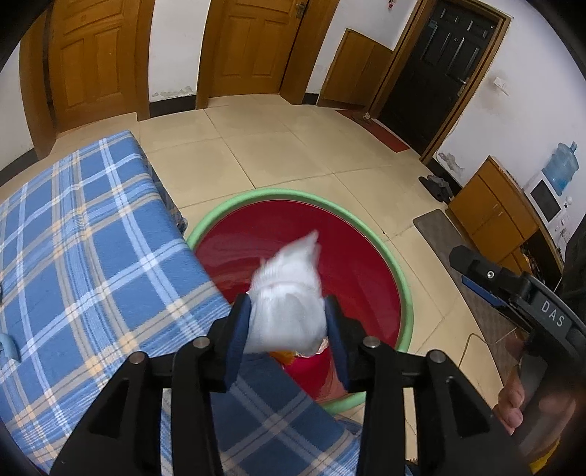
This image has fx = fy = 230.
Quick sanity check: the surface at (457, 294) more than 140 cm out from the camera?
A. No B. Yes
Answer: A.
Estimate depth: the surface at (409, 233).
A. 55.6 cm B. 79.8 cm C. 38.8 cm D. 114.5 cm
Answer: D.
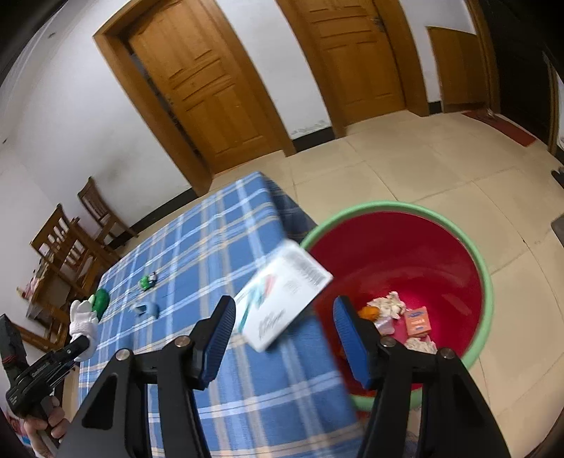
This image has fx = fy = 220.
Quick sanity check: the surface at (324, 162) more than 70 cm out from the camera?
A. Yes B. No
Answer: A.
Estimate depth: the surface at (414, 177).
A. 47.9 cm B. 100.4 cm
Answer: B.
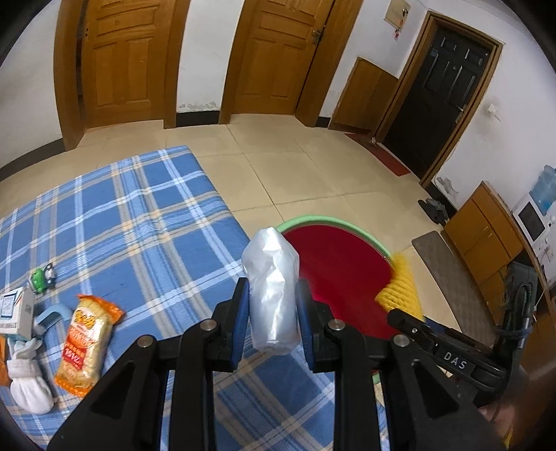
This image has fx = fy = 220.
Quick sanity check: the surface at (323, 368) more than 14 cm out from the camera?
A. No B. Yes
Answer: A.
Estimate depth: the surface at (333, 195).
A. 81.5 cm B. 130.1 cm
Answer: B.
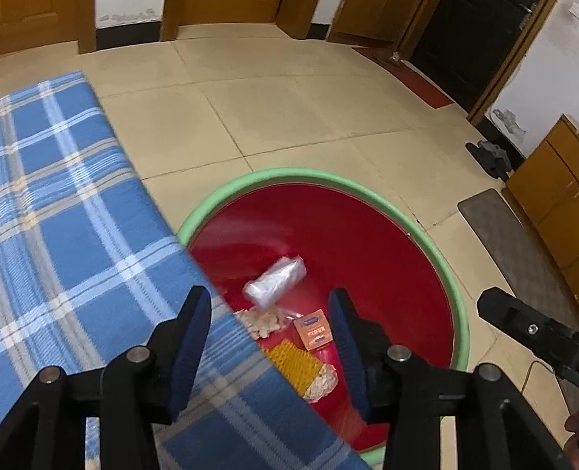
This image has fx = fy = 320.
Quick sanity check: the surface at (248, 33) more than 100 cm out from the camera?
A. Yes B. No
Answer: A.
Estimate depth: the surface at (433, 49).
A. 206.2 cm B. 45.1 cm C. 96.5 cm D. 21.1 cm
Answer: A.
